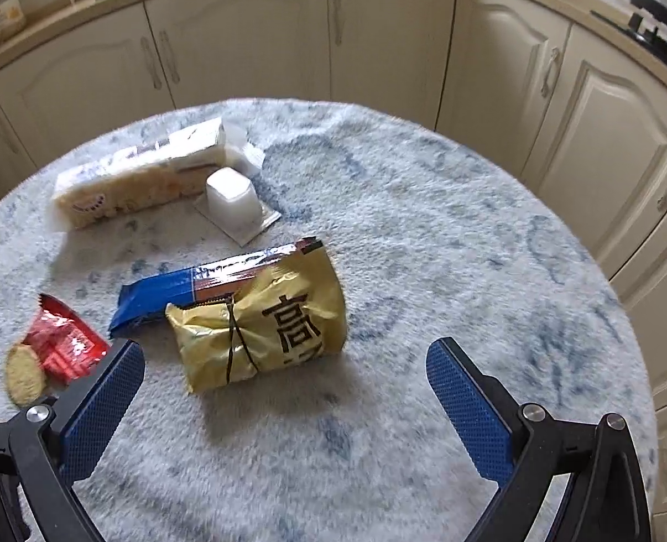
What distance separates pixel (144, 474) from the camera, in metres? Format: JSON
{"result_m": 0.115}

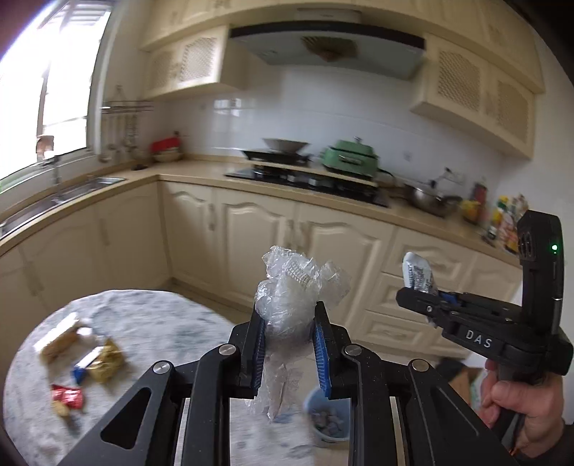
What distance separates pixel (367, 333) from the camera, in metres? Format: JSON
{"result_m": 1.209}

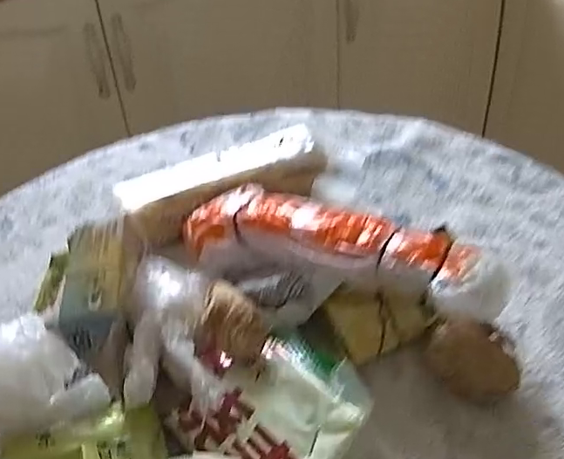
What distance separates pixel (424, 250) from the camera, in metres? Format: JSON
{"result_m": 0.224}

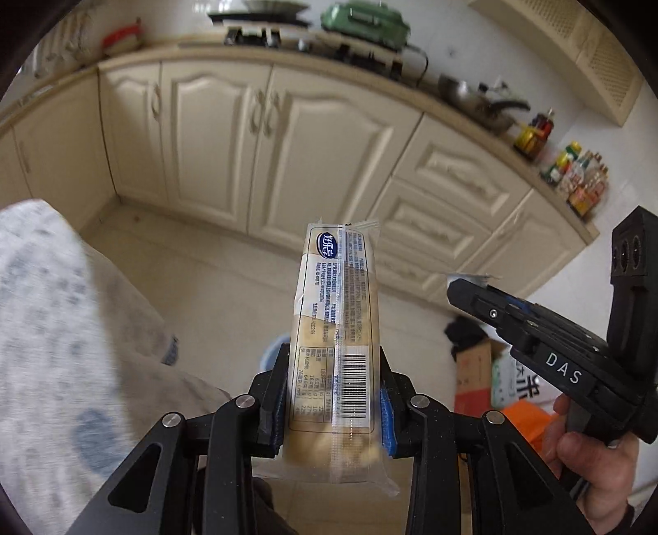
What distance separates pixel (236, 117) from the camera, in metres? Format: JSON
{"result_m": 0.662}

